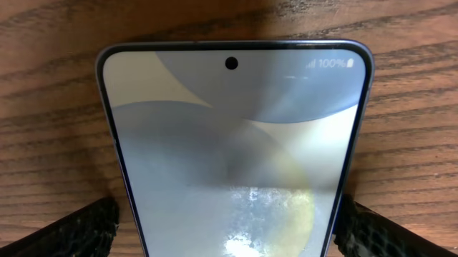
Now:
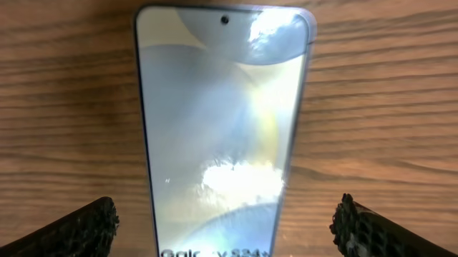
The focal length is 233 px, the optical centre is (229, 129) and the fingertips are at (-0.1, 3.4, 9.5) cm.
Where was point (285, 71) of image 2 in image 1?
[328, 128]
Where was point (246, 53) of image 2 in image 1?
[267, 108]
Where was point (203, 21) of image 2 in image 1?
[199, 68]
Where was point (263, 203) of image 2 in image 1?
out of view
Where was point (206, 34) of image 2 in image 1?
[205, 86]
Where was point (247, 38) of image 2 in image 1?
[268, 88]
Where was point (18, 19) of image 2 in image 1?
out of view
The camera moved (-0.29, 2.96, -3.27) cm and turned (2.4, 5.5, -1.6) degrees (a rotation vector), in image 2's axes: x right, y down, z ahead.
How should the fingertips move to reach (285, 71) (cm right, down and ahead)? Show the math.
Same point in image 1: (328, 128)
Lens distortion: small
With the camera's turn undone = (328, 128) rotated by (-2.4, -5.5, 1.6) degrees = (302, 140)
Parallax in y = 140 - 71 = 69 px
Pixels from centre = 140 - 129 = 11 px
Depth = (focal length * move down - pixels from centre * move ahead) / parallax = (233 * 2.96 - 11 * (-3.27)) / 69 = (689.68 - (-35.97)) / 69 = 725.65 / 69 = 10.5 cm
Right of the camera = (x - centre x) * depth / focal length = (285 - 229) * 10.5 / 233 = 2.5 cm
Down from the camera = (y - centre y) * depth / focal length = (71 - 129) * 10.5 / 233 = -2.6 cm
Offset = (right, down, depth) - fingertips = (2.5, -2.6, 10.5) - (-0.1, 3.4, 9.5) = (2.6, -6.0, 1.0) cm
Would closing now pinch that exact spot? no
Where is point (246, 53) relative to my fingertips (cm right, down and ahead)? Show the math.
Same point in image 1: (267, 108)
Lens distortion: small
With the camera's turn undone = (267, 108) rotated by (-2.4, -5.5, 1.6) degrees = (245, 119)
Parallax in y = 119 - 53 = 66 px
Pixels from centre = 119 - 129 = -10 px
Depth = (focal length * move down - pixels from centre * move ahead) / parallax = (233 * 2.96 - (-10) * (-3.27)) / 66 = (689.68 - 32.7) / 66 = 656.98 / 66 = 10.0 cm
Right of the camera = (x - centre x) * depth / focal length = (246 - 229) * 10.0 / 233 = 0.7 cm
Down from the camera = (y - centre y) * depth / focal length = (53 - 129) * 10.0 / 233 = -3.3 cm
Offset = (right, down, depth) - fingertips = (0.7, -3.3, 10.0) - (-0.1, 3.4, 9.5) = (0.8, -6.7, 0.5) cm
Would closing now pinch that exact spot? no
